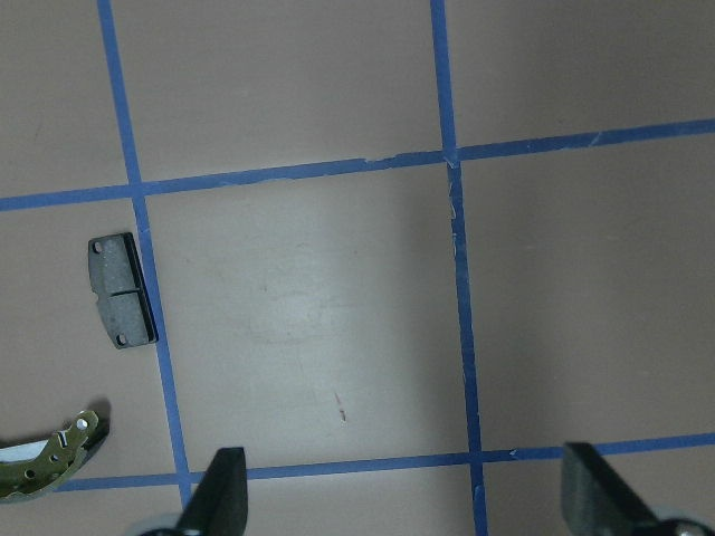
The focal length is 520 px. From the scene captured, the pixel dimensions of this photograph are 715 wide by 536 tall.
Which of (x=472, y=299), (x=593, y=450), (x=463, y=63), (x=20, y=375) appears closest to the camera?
(x=593, y=450)

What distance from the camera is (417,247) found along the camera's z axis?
15.52 inches

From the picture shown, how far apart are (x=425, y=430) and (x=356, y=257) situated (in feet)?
0.49

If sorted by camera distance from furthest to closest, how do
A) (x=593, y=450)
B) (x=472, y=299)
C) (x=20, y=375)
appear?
(x=20, y=375), (x=472, y=299), (x=593, y=450)

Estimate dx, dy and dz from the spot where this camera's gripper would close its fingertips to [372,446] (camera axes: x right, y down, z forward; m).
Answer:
(-0.003, 0.086, 0.261)

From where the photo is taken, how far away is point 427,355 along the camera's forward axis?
407mm

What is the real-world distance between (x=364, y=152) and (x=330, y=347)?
0.15m

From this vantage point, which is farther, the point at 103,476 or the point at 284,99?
the point at 103,476

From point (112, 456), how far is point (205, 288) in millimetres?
168

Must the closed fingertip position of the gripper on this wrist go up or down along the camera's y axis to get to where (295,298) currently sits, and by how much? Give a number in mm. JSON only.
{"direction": "up", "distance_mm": 35}

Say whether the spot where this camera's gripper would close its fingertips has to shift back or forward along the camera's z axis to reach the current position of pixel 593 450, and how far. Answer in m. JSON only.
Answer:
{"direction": "back", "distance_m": 0.022}

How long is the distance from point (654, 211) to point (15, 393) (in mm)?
527

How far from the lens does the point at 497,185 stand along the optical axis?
0.38 meters

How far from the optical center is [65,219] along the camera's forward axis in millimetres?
406

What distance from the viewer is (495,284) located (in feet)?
1.30

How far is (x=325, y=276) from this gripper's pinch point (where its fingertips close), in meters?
0.25

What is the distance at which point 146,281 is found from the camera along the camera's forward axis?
40.9 centimetres

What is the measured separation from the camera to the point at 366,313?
0.40 m

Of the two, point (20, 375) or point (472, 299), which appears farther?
point (20, 375)

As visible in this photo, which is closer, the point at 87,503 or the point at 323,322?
the point at 323,322

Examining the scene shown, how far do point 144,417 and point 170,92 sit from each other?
26.0cm

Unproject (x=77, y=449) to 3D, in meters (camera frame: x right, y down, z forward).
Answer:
(-0.221, 0.140, 0.404)

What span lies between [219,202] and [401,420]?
8.81 inches

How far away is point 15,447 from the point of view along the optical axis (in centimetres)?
42.6

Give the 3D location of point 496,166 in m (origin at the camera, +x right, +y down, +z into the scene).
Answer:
(0.100, -0.076, 0.382)

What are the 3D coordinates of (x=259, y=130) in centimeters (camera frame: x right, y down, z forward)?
(-7.5, -10.5, 38.7)

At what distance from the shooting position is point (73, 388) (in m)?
0.43
